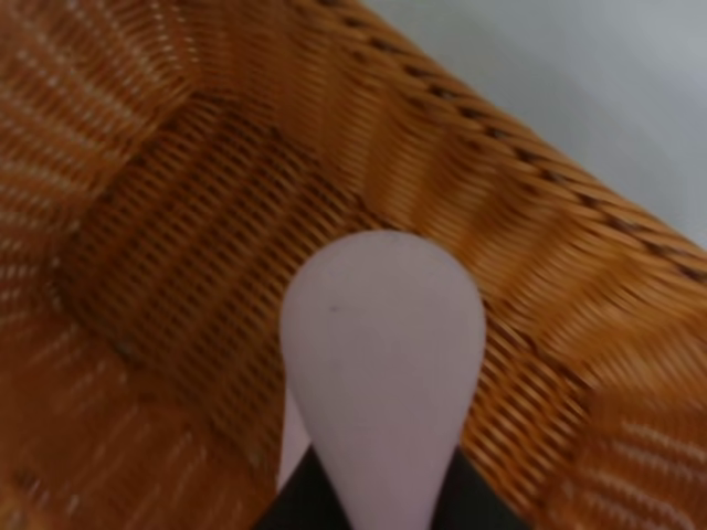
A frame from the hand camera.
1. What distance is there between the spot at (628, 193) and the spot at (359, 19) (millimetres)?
Estimated: 147 millimetres.
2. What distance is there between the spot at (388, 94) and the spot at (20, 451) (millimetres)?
Estimated: 165 millimetres.
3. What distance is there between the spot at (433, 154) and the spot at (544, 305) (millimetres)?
Estimated: 75 millimetres.
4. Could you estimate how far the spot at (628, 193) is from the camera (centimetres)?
About 29 centimetres.
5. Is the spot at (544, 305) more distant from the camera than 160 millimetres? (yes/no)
yes
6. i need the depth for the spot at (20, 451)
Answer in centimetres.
About 21 centimetres.
